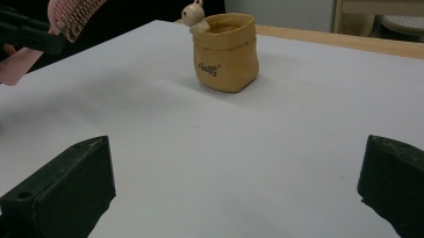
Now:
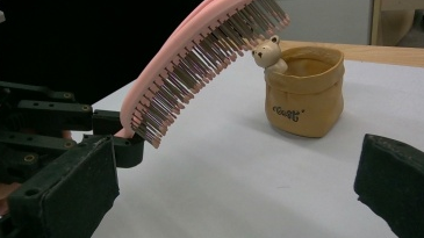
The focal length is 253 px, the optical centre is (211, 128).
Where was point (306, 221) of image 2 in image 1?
[204, 149]
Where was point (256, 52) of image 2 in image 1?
[182, 12]
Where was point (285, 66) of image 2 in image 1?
[207, 27]
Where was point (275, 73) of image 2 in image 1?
[198, 31]
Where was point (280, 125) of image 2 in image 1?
[204, 81]
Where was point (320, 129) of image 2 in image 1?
[234, 84]
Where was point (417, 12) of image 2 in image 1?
[376, 20]
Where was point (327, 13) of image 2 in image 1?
[295, 10]
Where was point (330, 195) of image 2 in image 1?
[229, 132]
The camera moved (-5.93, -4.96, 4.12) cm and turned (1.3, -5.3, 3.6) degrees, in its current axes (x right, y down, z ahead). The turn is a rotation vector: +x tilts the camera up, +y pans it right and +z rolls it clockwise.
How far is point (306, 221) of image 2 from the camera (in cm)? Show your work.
In image 1: (204, 149)
Lens distortion: small
Corrected for the turn = (204, 149) rotated by (-1.3, 5.3, -3.6) degrees = (229, 155)
Disparity in x = 229 - 306 = -77 px
Pixels from centre = 229 - 211 = 18 px
Depth = (focal length × move right - pixels from centre × move ahead) / disparity = (253 × (-5.93) - 18 × 4.12) / (-77) = (-1500.29 - 74.16) / (-77) = -1574.45 / (-77) = 20.4 cm
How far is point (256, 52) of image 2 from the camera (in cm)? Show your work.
In image 1: (182, 12)
Lens distortion: small
Corrected for the turn = (182, 12) rotated by (-1.3, 5.3, -3.6) degrees = (199, 21)
Disparity in x = 199 - 256 = -57 px
Pixels from centre = 199 - 211 = -12 px
Depth = (focal length × move right - pixels from centre × move ahead) / disparity = (253 × (-5.93) - (-12) × 4.12) / (-57) = (-1500.29 - (-49.44)) / (-57) = -1450.85 / (-57) = 25.5 cm
